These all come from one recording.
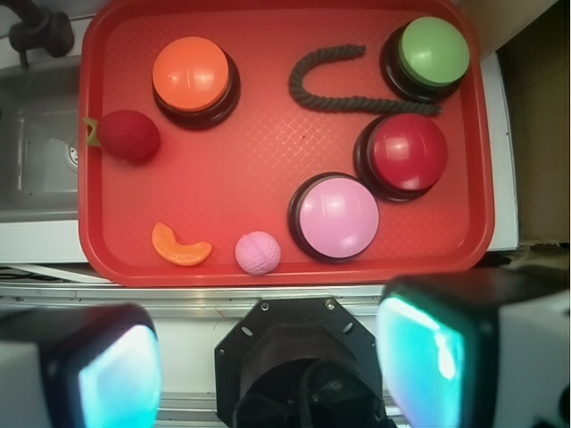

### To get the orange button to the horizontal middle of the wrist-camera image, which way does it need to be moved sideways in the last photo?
right

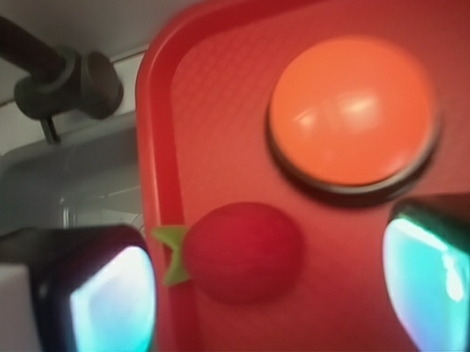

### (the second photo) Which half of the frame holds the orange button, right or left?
right

